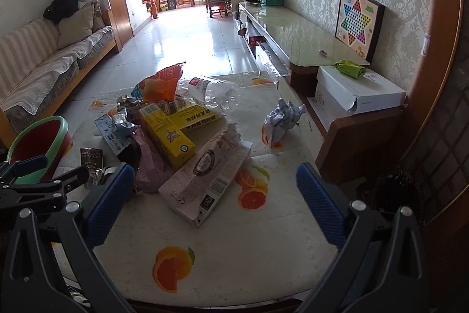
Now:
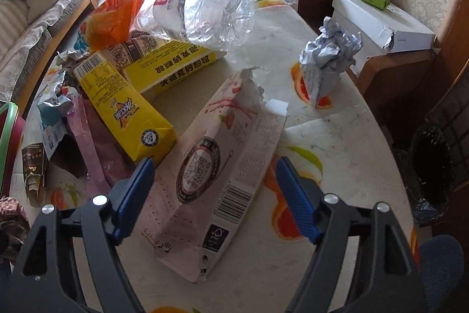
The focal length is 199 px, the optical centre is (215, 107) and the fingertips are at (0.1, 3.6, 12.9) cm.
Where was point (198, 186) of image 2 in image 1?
[203, 169]
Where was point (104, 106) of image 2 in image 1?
[160, 132]
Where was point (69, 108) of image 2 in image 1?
[134, 130]
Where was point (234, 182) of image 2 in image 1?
[220, 175]
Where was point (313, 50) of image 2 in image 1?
[271, 116]
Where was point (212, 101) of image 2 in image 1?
[214, 137]
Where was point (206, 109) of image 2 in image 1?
[211, 140]
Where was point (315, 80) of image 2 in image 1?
[270, 132]
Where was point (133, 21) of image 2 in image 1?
[175, 90]
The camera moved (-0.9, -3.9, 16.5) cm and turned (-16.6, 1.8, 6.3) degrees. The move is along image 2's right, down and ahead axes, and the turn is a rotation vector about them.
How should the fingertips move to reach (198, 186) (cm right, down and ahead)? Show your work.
In image 1: (203, 169)
Lens distortion: small
Corrected for the turn = (203, 169) rotated by (16.6, -1.8, -6.3) degrees = (201, 111)
Parallax in y = 111 - 186 = -75 px
Pixels from centre = 111 - 107 = 4 px
Depth = (focal length * move down - pixels from centre * move ahead) / parallax = (199 * (-3.9) - 4 * 16.5) / (-75) = (-776.1 - 66) / (-75) = -842.1 / (-75) = 11.2 cm
Right of the camera ≈ -1.0 cm
Down from the camera ≈ 4.7 cm
Offset = (right, down, depth) - fingertips = (-1.0, 4.7, 11.2) - (0.1, 3.6, 12.9) = (-1.1, 1.1, -1.7) cm
Between the fingers? yes
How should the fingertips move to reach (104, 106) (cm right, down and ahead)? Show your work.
In image 1: (160, 132)
Lens distortion: too large to triangulate
Depth ≈ 13.8 cm
Right of the camera ≈ -8.7 cm
Down from the camera ≈ -0.1 cm
Offset = (right, down, depth) - fingertips = (-8.7, -0.1, 13.8) - (0.1, 3.6, 12.9) = (-8.8, -3.7, 0.9) cm
Between the fingers? no
